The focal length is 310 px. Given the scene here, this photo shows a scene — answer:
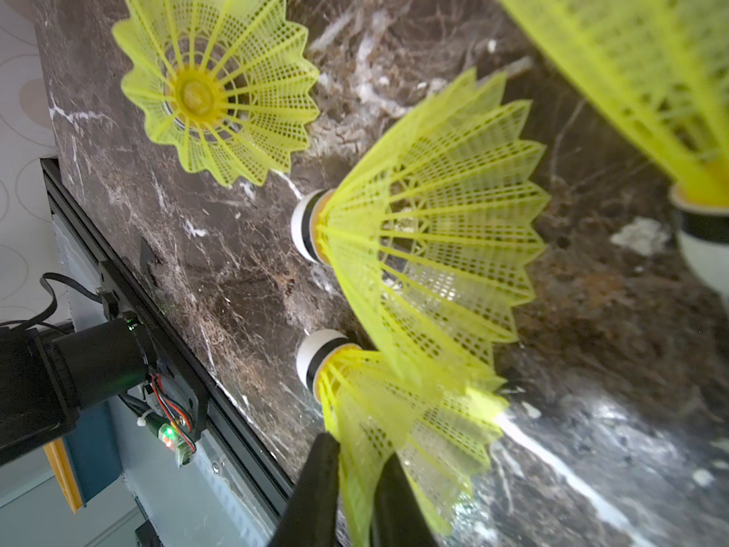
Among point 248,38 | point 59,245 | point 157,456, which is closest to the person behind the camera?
point 248,38

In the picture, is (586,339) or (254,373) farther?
(254,373)

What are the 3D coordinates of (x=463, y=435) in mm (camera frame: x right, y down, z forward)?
(36, 56, 115)

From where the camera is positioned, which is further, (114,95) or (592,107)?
(114,95)

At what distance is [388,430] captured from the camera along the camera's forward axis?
0.075 meters

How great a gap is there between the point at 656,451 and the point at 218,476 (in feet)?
1.020

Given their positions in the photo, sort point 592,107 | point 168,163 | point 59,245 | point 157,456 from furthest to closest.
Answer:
point 59,245, point 157,456, point 168,163, point 592,107

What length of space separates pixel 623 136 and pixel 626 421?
0.233ft

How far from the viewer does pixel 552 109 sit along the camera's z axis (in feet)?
0.264

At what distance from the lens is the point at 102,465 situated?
528mm

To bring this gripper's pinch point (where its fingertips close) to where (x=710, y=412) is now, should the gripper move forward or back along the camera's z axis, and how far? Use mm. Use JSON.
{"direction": "back", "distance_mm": 17}

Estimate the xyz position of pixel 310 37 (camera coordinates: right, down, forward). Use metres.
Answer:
(-0.021, -0.084, 0.115)

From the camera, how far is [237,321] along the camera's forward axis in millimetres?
199

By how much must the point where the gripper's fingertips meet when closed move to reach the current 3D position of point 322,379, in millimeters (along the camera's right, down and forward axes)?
(-13, -12, 23)

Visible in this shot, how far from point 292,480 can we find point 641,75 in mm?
243

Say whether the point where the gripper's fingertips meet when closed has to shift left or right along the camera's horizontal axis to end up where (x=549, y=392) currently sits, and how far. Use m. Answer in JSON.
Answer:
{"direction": "right", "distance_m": 0.061}

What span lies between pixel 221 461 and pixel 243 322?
0.483 ft

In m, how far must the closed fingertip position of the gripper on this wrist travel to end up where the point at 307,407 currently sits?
0.089

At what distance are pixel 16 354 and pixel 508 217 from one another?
0.338m

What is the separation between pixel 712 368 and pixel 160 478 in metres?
0.559

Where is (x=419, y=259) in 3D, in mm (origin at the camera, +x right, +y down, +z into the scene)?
(19, -5, 108)

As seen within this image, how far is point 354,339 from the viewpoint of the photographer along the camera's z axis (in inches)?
5.55

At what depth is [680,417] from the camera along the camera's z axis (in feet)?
0.268

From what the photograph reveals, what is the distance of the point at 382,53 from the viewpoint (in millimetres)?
101

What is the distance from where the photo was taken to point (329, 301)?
14.5 centimetres

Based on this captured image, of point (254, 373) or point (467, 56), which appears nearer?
point (467, 56)

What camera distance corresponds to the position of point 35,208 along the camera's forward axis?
16.34 inches
